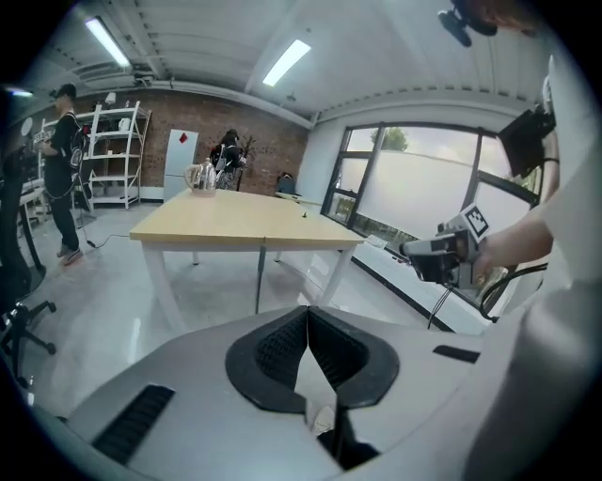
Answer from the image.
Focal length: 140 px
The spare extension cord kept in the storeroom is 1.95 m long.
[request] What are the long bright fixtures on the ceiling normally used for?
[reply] Lighting the room
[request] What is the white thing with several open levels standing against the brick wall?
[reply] A shelving unit
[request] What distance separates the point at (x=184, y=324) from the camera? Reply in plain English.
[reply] Somewhere near 66 centimetres.
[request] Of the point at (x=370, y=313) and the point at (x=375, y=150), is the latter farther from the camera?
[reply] yes
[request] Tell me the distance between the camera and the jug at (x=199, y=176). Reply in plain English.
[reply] The depth is 68 centimetres.
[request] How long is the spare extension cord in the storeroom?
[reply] The spare extension cord is 1.95 m long.
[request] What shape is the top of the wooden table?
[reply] The tabletop is rectangular.
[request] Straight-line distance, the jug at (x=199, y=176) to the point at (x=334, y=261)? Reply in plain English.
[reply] 197 centimetres
